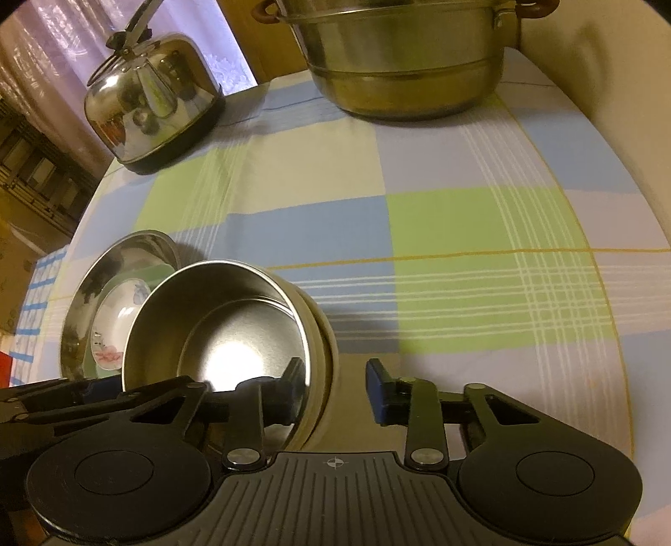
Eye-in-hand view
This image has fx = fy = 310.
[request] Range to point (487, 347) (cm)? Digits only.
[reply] 19.5
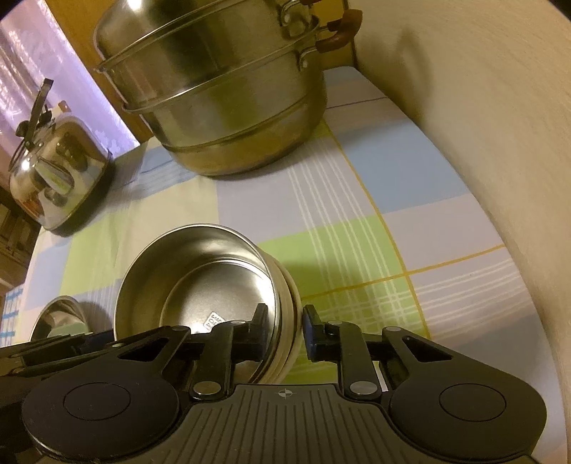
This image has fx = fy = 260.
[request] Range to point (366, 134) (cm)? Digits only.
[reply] 32.9
